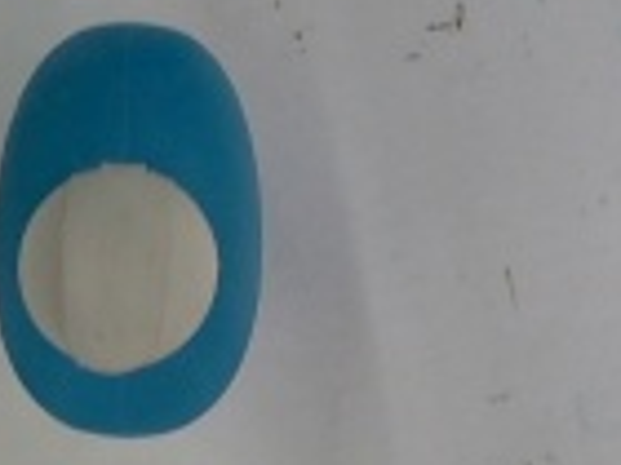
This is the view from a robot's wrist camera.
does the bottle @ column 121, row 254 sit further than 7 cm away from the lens yes
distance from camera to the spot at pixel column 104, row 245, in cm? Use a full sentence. Seen from the camera, the spot at pixel column 104, row 245 lies at a depth of 15.3 cm.
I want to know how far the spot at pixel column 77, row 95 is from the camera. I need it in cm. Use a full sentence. The spot at pixel column 77, row 95 appears at a camera distance of 17.7 cm.
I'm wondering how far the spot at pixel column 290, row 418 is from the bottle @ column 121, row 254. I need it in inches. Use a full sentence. The spot at pixel column 290, row 418 lies at a distance from the bottle @ column 121, row 254 of about 8.1 in.
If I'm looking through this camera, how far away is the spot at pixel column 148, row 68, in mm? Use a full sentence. The z-distance from the camera to the spot at pixel column 148, row 68 is 185 mm.
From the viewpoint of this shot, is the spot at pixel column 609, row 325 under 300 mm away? no
